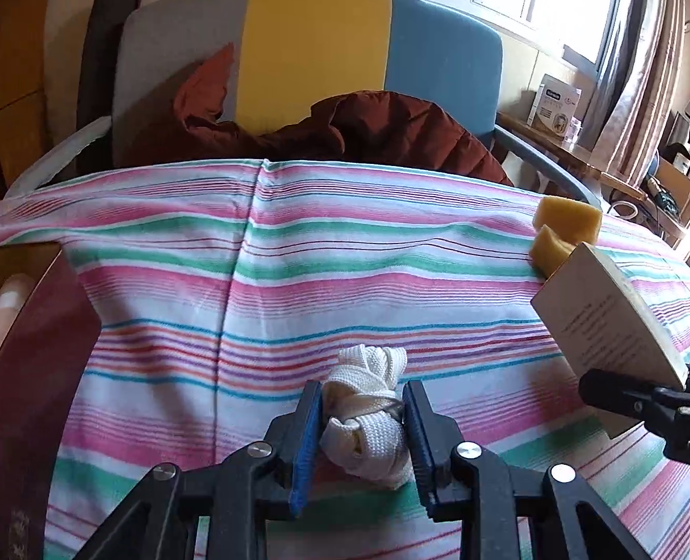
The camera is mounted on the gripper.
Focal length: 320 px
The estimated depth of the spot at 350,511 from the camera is 92 millimeters.
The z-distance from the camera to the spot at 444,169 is 493 millimeters.
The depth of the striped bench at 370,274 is 193 millimeters.
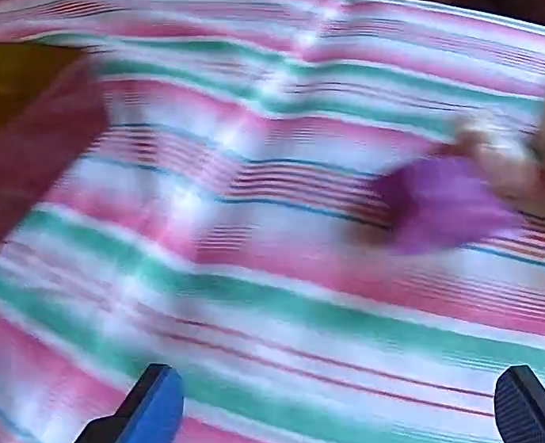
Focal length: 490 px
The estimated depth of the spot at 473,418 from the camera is 157 millimeters.
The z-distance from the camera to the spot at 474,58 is 317 millimeters.
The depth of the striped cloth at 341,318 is 191 millimeters.
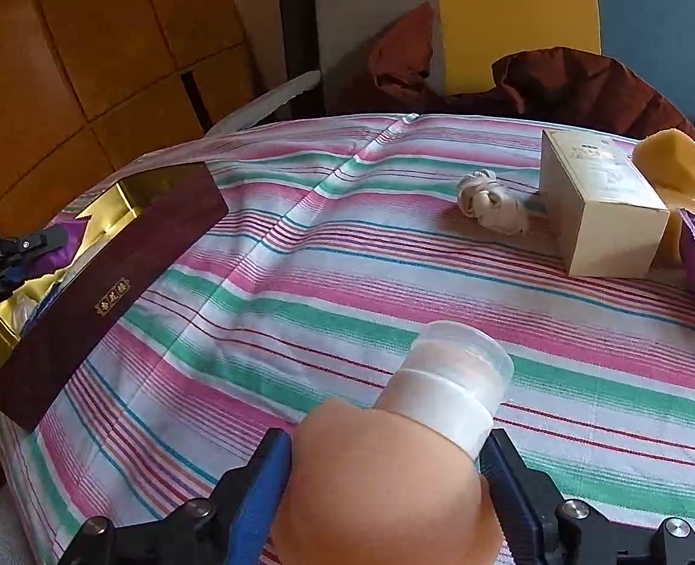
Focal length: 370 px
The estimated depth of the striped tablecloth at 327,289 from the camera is 209 millimeters.
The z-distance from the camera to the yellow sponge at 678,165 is 154 millimeters.
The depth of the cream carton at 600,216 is 147 millimeters.
